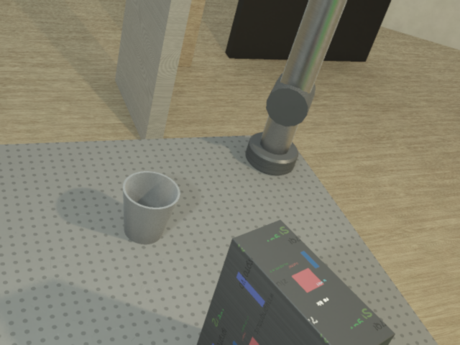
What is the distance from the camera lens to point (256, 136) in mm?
1095

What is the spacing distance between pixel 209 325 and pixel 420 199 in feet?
6.762

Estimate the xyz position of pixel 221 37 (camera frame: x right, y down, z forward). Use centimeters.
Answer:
(-5.0, -75.0, 334.2)

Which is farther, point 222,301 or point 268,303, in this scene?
point 222,301

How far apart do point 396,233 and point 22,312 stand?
1.847 m

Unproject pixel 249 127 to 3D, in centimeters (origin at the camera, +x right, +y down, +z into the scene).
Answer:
(8.9, -20.1, 268.8)

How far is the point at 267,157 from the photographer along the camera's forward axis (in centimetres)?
105.3

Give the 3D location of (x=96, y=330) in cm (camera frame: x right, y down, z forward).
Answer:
(-16.4, 19.4, 73.7)

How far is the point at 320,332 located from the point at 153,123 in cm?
186.5

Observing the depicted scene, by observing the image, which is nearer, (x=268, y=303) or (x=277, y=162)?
(x=268, y=303)

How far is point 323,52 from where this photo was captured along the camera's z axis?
950 mm

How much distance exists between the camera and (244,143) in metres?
1.133

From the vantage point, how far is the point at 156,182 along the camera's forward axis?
878 millimetres

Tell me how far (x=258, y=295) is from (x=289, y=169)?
0.504 meters

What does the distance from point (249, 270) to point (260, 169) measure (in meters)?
0.484

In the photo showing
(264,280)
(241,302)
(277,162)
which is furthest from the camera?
(277,162)

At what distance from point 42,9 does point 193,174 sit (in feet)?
7.928

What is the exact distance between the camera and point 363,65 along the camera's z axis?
3501 mm

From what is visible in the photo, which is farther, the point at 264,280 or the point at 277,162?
the point at 277,162

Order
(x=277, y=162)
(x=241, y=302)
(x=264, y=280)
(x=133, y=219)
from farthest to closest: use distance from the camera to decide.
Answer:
(x=277, y=162)
(x=133, y=219)
(x=241, y=302)
(x=264, y=280)

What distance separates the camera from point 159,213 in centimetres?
82.1

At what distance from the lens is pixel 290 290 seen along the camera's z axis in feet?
1.866

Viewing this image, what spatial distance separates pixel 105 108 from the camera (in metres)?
2.534
